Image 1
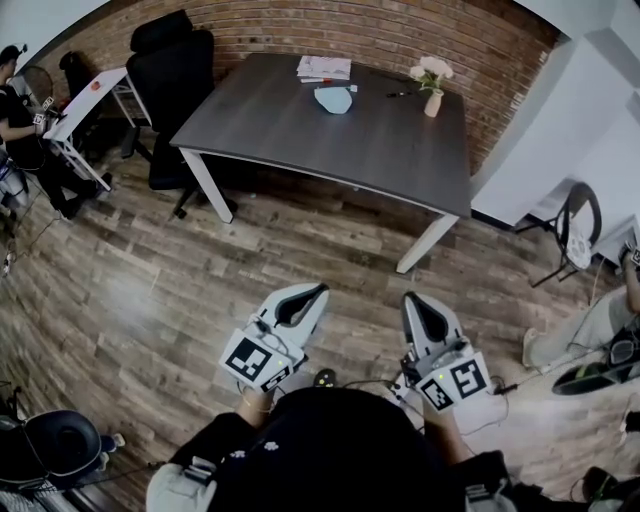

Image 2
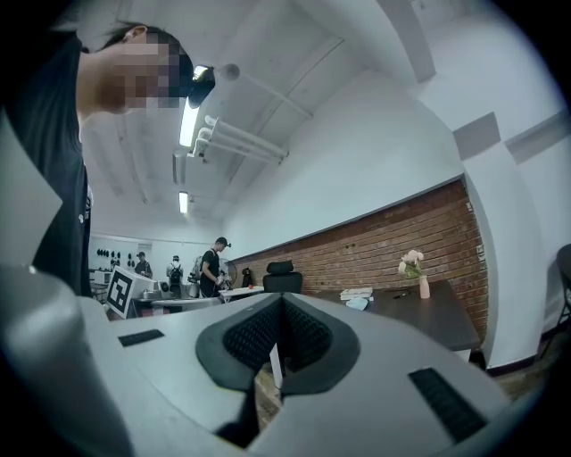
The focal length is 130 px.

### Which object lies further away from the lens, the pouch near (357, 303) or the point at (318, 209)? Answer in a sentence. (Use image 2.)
The point at (318, 209) is the more distant one.

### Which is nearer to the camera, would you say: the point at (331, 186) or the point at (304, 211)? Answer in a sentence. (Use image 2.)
It's the point at (331, 186).

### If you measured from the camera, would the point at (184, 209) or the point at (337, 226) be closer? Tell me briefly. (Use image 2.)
The point at (337, 226).

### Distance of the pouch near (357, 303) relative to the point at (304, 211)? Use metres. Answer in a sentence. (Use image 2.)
They're about 1.17 metres apart.

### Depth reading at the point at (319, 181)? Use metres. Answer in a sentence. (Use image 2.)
It's roughly 1.49 metres from the lens.

